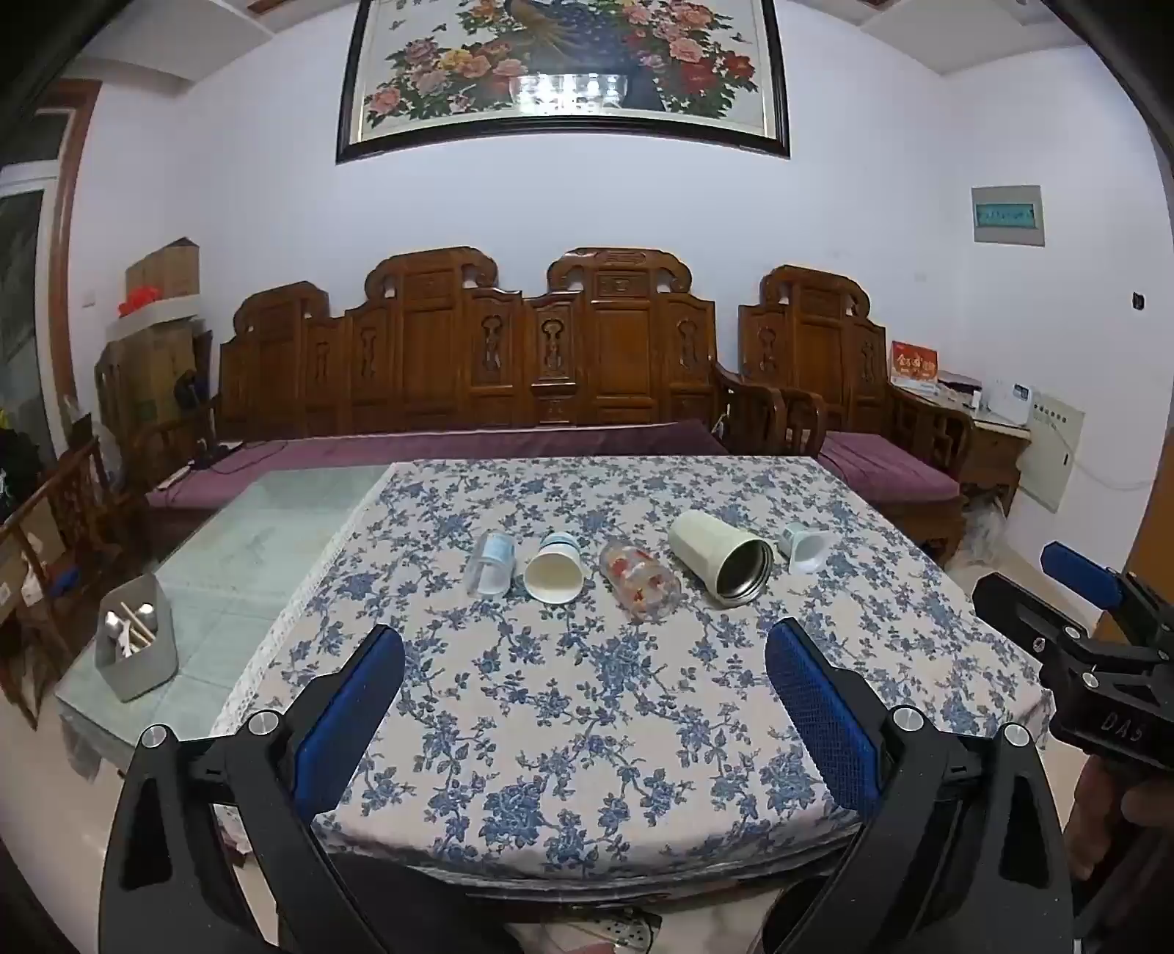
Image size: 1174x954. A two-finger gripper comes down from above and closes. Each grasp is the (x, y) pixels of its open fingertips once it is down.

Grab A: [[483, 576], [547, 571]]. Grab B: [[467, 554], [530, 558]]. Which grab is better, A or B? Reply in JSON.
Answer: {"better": "B", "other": "finger_hits_object"}

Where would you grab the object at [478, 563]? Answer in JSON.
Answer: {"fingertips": [[462, 567], [525, 564]]}

